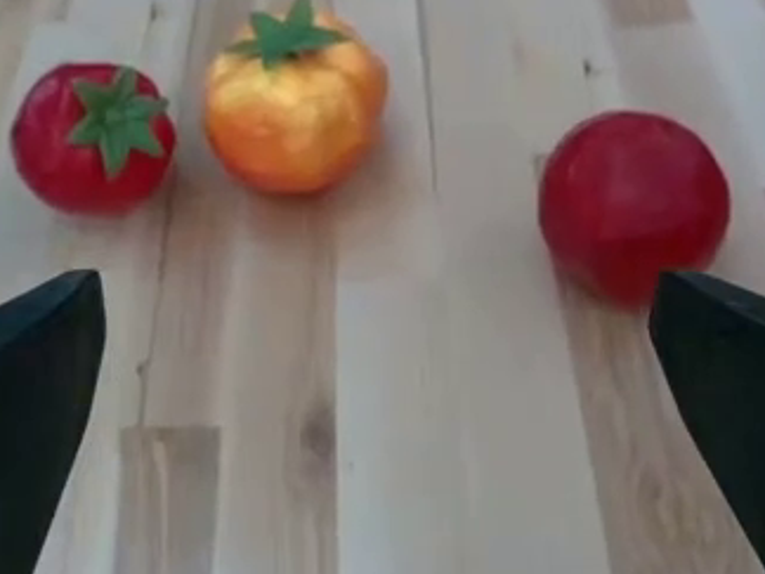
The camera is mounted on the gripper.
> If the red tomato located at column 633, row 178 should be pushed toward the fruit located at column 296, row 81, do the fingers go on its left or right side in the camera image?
Right
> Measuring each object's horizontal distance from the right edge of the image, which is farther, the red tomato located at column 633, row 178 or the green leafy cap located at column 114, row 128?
The green leafy cap
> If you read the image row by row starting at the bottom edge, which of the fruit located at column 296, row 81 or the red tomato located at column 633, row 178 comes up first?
The red tomato
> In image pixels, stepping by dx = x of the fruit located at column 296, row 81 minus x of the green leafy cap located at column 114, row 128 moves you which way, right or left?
Right
